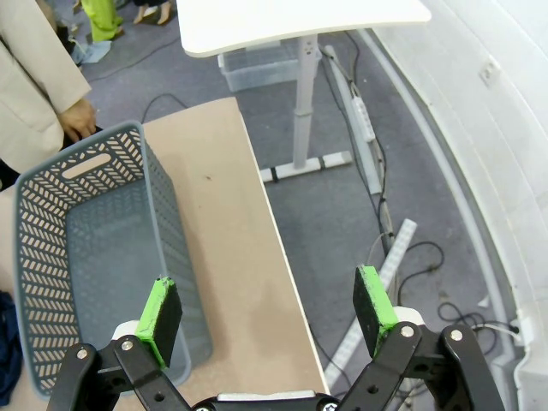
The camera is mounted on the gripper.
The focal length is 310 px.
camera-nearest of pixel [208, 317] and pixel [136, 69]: pixel [208, 317]
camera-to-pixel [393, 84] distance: 1582 mm
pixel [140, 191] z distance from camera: 445 mm
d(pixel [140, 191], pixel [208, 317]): 214 mm
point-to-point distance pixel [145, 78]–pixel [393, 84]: 1482 mm
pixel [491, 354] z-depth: 1074 mm
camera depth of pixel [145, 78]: 1691 mm
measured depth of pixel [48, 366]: 279 mm
